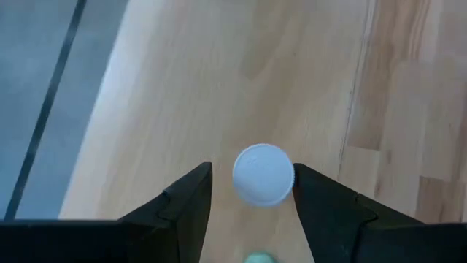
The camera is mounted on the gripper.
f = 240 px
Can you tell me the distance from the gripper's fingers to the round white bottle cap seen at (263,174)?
10 millimeters
